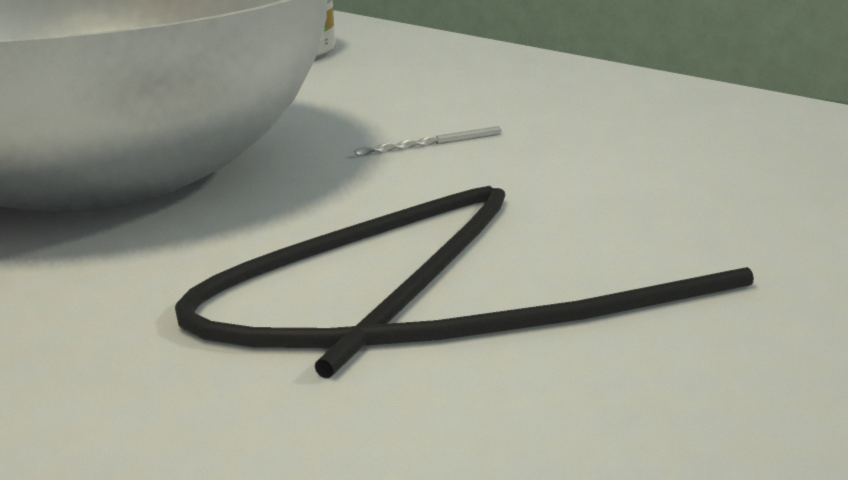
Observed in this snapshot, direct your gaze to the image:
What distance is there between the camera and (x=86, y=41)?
0.945 feet

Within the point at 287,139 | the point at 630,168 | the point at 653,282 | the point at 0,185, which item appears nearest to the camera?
the point at 653,282

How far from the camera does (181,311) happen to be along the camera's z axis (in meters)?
0.267

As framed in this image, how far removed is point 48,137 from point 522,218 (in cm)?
14.8

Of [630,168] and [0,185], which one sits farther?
[630,168]

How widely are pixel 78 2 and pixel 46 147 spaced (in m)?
0.170

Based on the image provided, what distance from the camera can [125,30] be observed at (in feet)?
0.957

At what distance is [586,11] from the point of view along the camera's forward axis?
11.476ft

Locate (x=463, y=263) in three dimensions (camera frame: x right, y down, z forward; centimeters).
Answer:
(1.2, 0.7, 30.2)

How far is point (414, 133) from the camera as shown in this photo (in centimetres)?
43.0

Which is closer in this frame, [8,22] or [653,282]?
[653,282]

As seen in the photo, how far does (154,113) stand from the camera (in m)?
0.309

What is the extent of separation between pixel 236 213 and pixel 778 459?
20.4cm

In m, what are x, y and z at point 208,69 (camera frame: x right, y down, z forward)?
(-0.065, -0.052, 0.311)

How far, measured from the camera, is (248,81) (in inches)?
12.87

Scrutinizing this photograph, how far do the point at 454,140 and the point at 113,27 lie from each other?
16.4 centimetres

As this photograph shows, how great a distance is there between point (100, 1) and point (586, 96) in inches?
8.78

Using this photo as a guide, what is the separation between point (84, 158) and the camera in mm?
312

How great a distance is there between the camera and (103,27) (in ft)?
1.488

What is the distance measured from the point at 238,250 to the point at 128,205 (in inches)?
2.56

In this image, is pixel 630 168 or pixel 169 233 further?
pixel 630 168

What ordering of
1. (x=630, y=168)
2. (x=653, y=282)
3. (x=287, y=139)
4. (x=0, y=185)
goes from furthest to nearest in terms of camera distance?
(x=287, y=139)
(x=630, y=168)
(x=0, y=185)
(x=653, y=282)

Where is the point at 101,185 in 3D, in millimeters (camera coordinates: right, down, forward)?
(-103, -17, 328)
